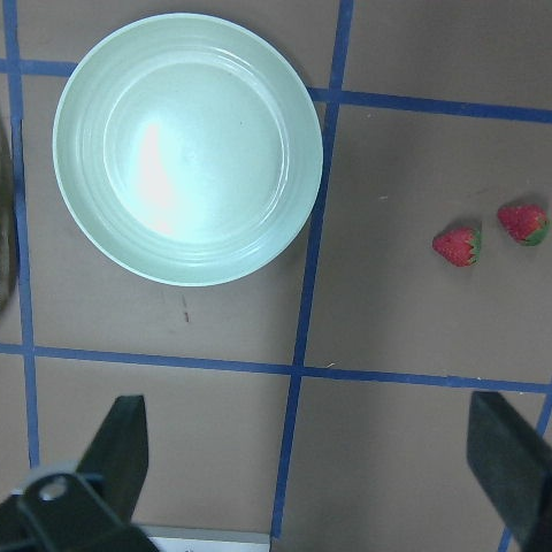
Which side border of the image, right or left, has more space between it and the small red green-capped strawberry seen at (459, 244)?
Left.
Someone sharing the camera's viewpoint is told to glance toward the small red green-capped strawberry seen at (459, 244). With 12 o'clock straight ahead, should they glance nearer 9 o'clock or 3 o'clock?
3 o'clock.
